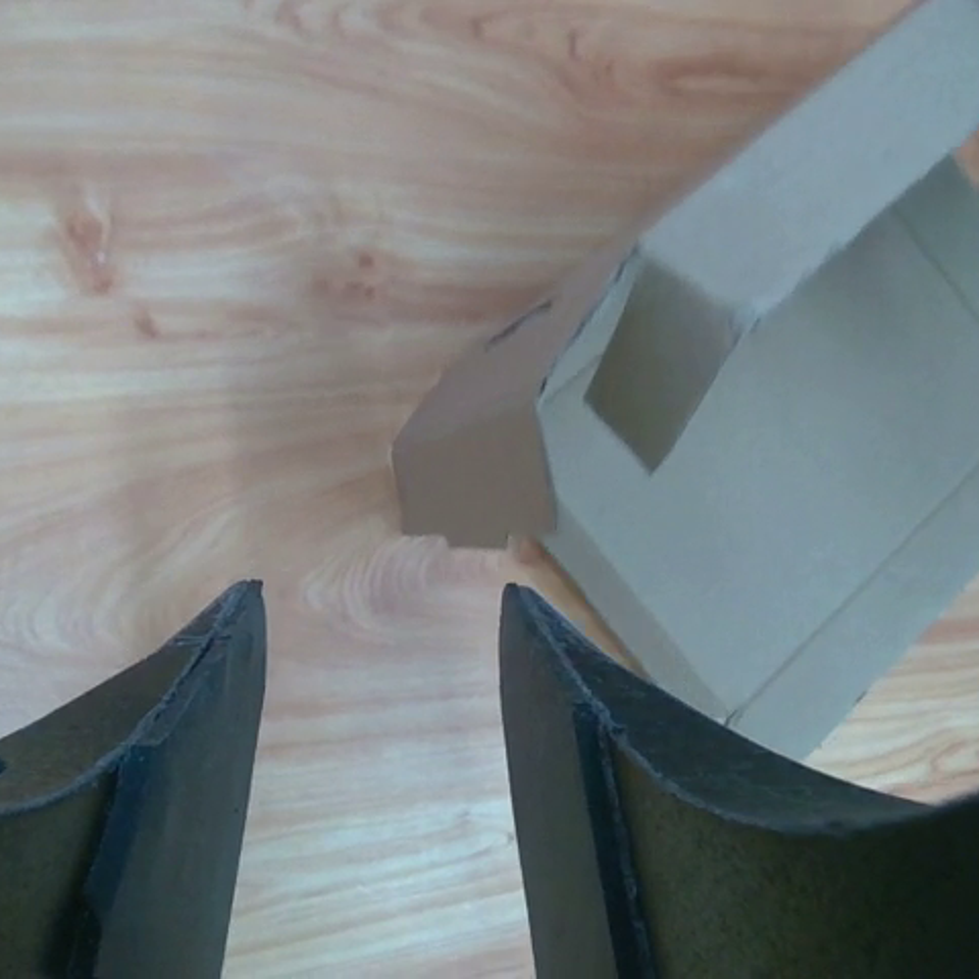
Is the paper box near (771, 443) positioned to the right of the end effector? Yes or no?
yes
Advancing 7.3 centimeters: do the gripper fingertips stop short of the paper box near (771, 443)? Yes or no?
yes
